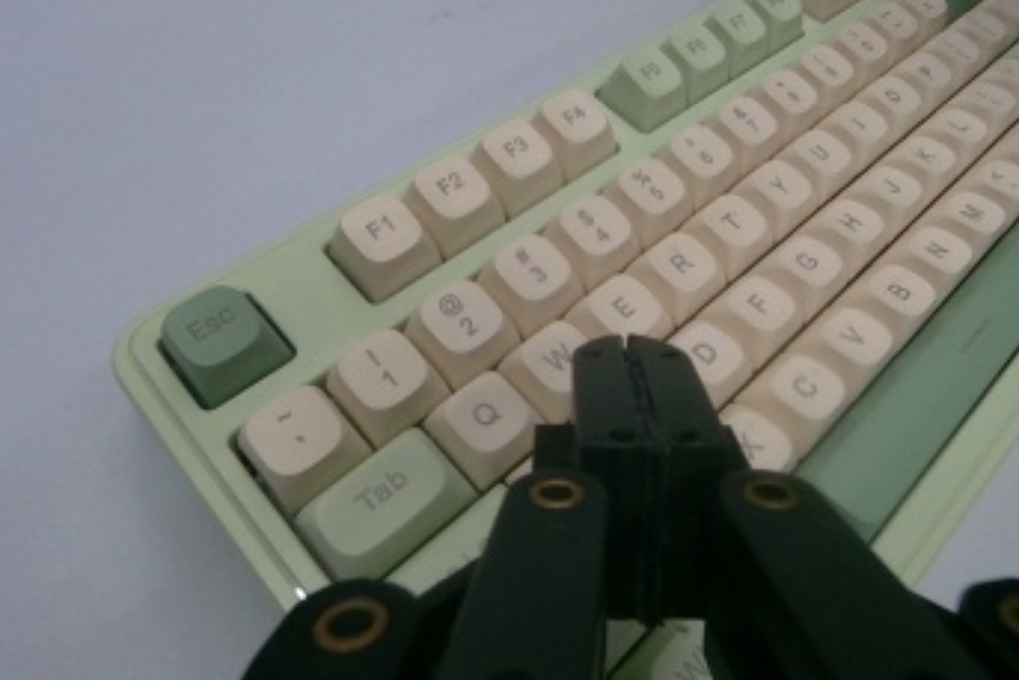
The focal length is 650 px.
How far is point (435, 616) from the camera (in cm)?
6.1
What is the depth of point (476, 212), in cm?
14.3
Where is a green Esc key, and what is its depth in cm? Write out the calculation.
Position in the image: (224, 345)
Edge pixels: (193, 298), (251, 385)
Apparent span = √((251 - 193)² + (385 - 298)²) = 105 px
Real span ≈ 1.9 cm
Depth = focal length · real span / apparent span = 650 · 1.9 / 105 = 11.8 cm
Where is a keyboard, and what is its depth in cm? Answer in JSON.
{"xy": [845, 194], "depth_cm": 16.6}
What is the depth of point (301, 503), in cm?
11.4
